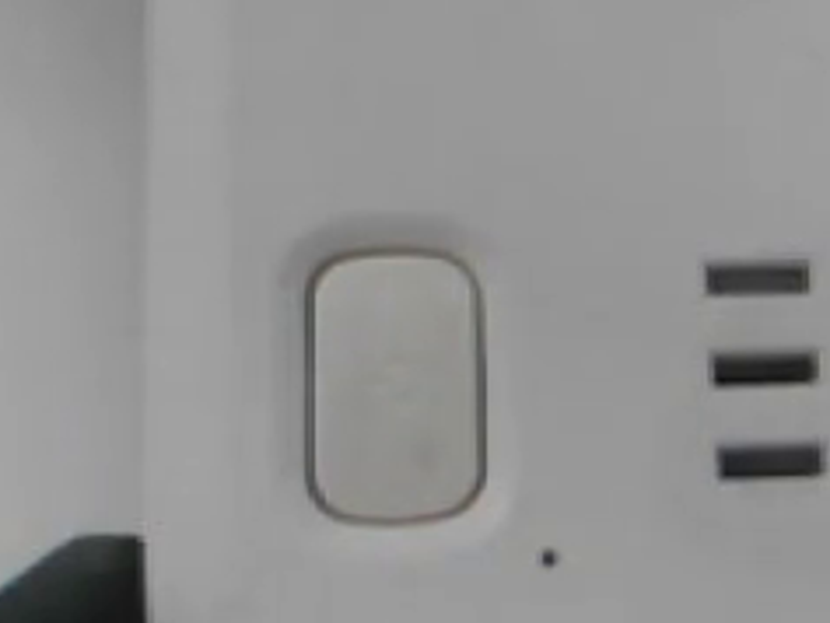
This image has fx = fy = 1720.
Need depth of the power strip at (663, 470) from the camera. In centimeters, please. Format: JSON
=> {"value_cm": 11.1}
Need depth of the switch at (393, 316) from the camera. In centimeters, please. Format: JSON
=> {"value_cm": 11.2}
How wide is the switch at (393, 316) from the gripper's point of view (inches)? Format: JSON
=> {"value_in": 0.4}
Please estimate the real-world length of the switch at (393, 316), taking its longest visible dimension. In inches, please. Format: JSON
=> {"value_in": 0.7}
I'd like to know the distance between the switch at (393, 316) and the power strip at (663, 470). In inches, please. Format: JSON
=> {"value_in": 0.8}
